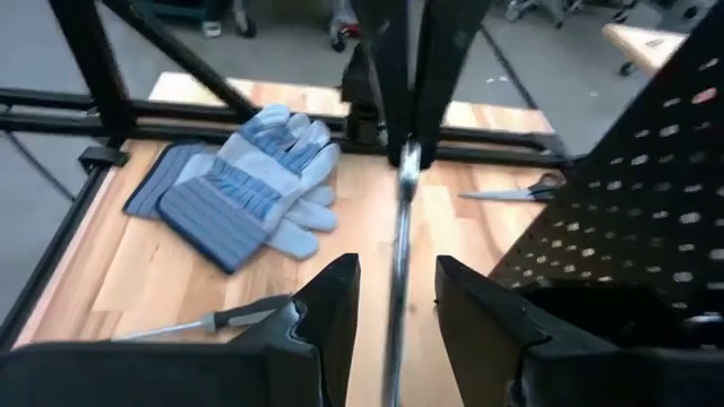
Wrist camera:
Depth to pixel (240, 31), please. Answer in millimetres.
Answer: 2283
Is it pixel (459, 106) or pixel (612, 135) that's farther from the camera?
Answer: pixel (459, 106)
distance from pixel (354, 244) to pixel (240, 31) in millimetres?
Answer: 2264
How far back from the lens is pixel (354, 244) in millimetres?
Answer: 489
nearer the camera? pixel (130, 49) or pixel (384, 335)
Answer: pixel (384, 335)
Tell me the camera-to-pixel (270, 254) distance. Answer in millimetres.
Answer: 458
